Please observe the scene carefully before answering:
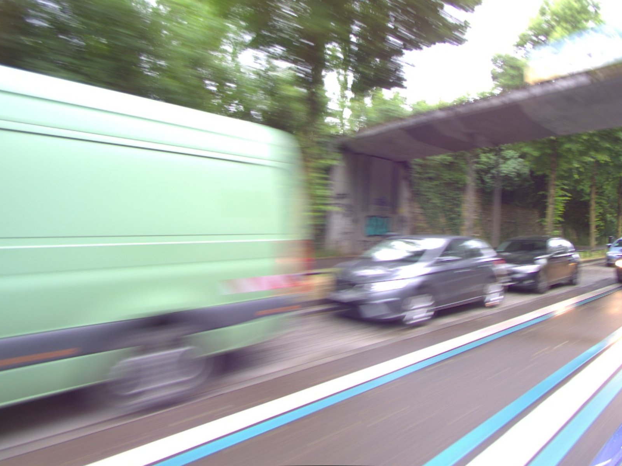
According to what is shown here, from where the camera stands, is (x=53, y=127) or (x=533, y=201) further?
(x=533, y=201)

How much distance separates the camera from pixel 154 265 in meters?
3.23

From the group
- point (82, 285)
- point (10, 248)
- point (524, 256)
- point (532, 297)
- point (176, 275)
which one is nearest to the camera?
point (10, 248)

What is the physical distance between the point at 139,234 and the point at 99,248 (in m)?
0.31

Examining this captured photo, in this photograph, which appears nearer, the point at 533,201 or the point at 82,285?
the point at 82,285

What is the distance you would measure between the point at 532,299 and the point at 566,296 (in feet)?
3.64

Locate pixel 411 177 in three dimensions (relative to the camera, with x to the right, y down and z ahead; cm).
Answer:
(506, -267, 1912)

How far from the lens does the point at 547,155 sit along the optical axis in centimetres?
1863

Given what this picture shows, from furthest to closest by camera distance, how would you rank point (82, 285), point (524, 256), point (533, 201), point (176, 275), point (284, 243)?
point (533, 201)
point (524, 256)
point (284, 243)
point (176, 275)
point (82, 285)

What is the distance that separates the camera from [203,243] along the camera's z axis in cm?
353

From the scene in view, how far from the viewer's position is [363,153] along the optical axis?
1657 centimetres

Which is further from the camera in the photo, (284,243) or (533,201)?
(533,201)

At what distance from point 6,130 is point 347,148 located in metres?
14.5

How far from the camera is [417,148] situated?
15806mm

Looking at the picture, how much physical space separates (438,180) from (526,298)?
1401 cm

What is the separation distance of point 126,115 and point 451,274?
5.34 meters

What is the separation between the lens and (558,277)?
9.96m

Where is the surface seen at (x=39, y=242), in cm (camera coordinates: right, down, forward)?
(-187, 6, 276)

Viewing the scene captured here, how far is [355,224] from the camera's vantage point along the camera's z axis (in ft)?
55.0

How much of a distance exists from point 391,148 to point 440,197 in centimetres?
738

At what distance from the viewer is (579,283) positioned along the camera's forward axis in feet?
36.5

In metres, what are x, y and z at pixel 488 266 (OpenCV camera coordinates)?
(3.44, 0.62, 7.34)

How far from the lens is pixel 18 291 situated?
2.65 metres
